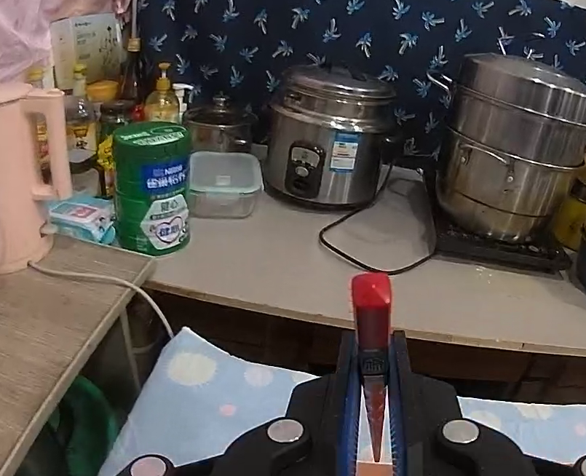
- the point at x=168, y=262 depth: 27.2 inches.
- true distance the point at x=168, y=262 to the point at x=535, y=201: 25.1 inches.
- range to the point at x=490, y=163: 27.6 inches.
